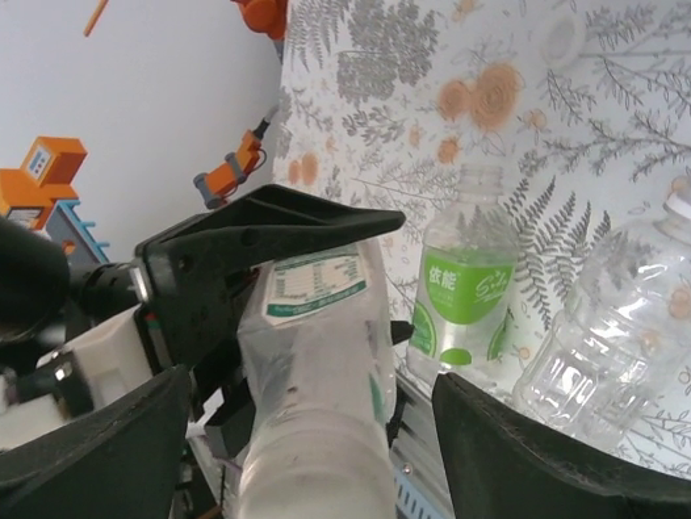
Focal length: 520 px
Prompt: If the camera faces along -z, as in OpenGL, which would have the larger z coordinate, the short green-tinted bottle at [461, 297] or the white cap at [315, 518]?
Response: the white cap

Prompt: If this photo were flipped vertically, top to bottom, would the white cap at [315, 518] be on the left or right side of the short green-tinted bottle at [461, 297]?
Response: left

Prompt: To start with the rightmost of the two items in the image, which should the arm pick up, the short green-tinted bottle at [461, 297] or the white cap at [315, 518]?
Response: the short green-tinted bottle

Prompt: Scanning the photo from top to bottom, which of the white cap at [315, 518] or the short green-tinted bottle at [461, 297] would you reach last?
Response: the white cap

